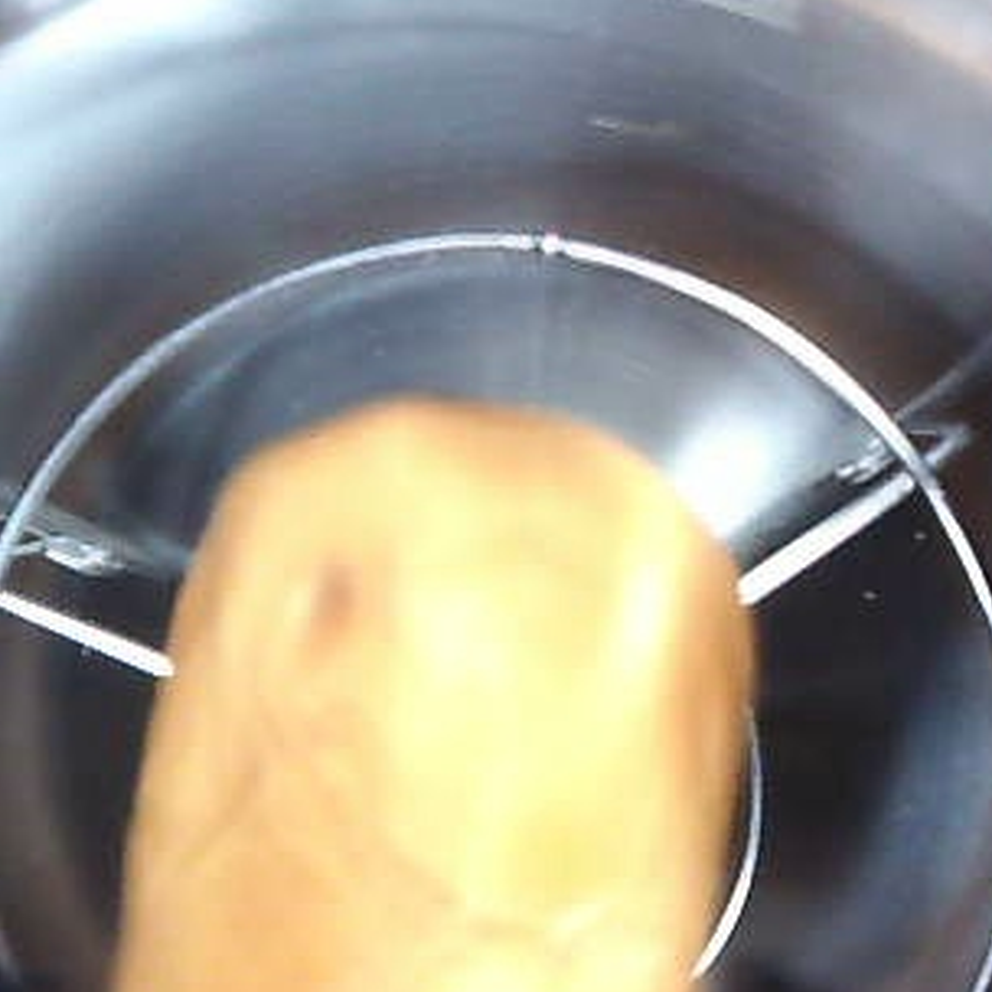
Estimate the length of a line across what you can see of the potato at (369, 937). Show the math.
Real span ≈ 4.0 cm
Edges: (124, 908), (697, 977)
Span in the image = √((697 − 124)² + (977 − 908)²) = 577 px
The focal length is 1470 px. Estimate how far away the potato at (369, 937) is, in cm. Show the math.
Depth = focal length × real span / span in the image = 1470 × 4.0 / 577 = 10.2 cm
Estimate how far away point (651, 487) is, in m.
0.105
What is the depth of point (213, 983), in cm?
9.9
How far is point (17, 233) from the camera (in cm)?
13.2
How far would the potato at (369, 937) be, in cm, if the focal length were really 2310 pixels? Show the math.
Depth = focal length × real span / span in the image = 2310 × 4.0 / 577 = 16.0 cm
